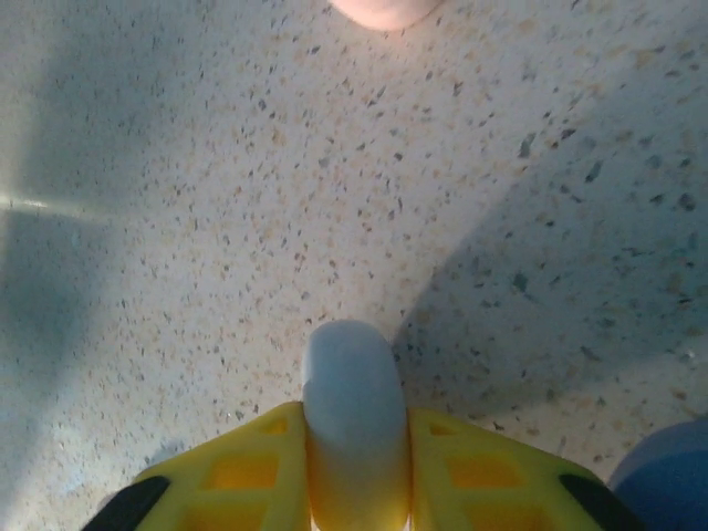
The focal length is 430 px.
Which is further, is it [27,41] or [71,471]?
[27,41]

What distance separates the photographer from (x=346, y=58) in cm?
13.5

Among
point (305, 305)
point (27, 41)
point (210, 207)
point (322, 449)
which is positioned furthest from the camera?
point (27, 41)

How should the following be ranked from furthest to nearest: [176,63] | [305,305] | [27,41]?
1. [27,41]
2. [176,63]
3. [305,305]

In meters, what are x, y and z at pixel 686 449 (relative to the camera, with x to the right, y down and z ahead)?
(0.053, 0.029, 0.069)

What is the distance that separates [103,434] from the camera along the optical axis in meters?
0.22

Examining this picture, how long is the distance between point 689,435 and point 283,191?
124 mm

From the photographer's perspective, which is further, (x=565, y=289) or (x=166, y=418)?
(x=166, y=418)

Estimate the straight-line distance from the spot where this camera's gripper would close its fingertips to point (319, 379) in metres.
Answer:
0.02

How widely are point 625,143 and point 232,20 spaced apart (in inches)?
5.97

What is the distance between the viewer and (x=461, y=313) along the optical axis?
109 mm

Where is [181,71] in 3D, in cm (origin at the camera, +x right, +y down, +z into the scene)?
(-7.7, -8.8, 19.1)

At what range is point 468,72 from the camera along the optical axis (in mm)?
111

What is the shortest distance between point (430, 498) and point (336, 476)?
21 millimetres

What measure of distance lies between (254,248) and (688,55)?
12.9 cm

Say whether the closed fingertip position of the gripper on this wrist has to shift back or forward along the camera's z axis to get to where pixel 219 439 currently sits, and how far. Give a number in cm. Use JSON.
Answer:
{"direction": "back", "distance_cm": 1.8}

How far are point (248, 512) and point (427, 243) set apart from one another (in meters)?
0.08

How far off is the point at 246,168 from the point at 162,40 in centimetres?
9.6

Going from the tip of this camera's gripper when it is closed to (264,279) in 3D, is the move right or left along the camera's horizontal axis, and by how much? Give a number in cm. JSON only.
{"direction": "left", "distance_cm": 3.3}

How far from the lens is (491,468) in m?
0.07

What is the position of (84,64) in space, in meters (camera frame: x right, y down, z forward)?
(-0.161, -0.122, 0.255)

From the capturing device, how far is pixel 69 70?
268mm

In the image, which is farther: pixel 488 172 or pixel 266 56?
pixel 266 56

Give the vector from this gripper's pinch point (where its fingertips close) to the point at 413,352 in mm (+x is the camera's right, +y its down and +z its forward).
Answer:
(14, -12, 24)

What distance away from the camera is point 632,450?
0.272 ft

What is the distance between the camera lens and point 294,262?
0.473 feet

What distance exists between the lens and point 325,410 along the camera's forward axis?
0.08m
